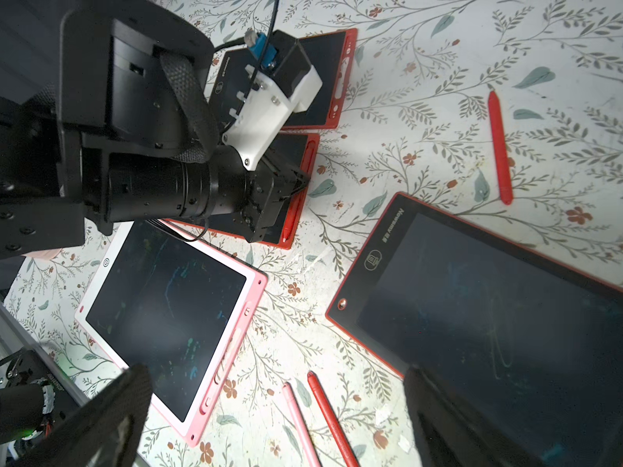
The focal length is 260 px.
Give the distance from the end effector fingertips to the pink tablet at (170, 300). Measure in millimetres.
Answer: 292 mm.
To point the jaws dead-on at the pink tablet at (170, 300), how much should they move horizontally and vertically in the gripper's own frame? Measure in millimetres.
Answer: 149 mm to the left; 144 mm down.
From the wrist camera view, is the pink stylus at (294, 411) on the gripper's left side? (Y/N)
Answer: N.
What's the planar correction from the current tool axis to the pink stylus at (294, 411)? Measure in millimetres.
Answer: 11 mm to the right; 171 mm down.
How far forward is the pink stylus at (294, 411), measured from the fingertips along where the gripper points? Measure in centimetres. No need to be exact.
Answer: 9 cm.
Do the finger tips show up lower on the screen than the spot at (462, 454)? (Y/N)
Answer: N.
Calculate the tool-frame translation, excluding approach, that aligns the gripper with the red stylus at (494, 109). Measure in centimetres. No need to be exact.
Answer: 21 cm to the right; 7 cm up.
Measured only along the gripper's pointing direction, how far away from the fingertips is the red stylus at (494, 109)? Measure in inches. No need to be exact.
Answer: 9 in.
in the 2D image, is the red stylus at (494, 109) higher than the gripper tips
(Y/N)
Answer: Y.
